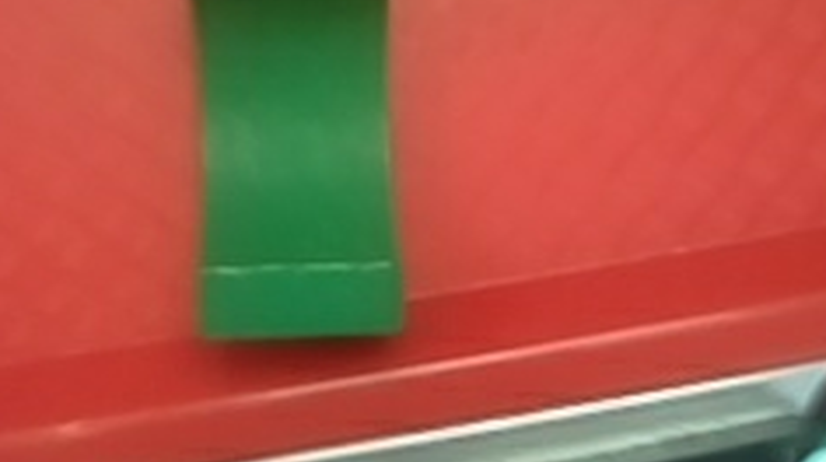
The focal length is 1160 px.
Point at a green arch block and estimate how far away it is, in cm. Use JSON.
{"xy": [295, 131], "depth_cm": 17.9}
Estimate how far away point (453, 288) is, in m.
0.197
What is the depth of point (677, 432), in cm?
18.0
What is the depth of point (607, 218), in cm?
19.8
